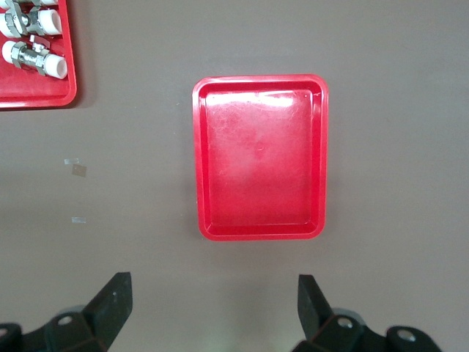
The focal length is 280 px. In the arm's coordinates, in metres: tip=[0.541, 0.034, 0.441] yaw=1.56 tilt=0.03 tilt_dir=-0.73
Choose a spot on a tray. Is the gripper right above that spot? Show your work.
Tray: pixel (260, 158)
Where the gripper would land: (234, 175)
Gap right in the picture ≈ 0.056 m
Gap up in the picture ≈ 0.037 m
Picture right, in the arm's axes = (cos(yaw), sin(yaw)) = (cos(1.56), sin(1.56)) = (0.011, 1.000)
Picture up, in the arm's axes = (-sin(yaw), cos(yaw)) = (-1.000, 0.011)
Move = gap right * picture right + gap up * picture up = 0.056 * (0.011, 1.000) + 0.037 * (-1.000, 0.011) = (-0.036, 0.056) m
New position = tip + move = (0.541, 0.034) + (-0.036, 0.056) = (0.505, 0.090) m
Length of the move = sqrt((-0.036)^2 + 0.056^2) = 0.067 m
Lined up (within 0.02 m)? 0.067 >= 0.02, so no
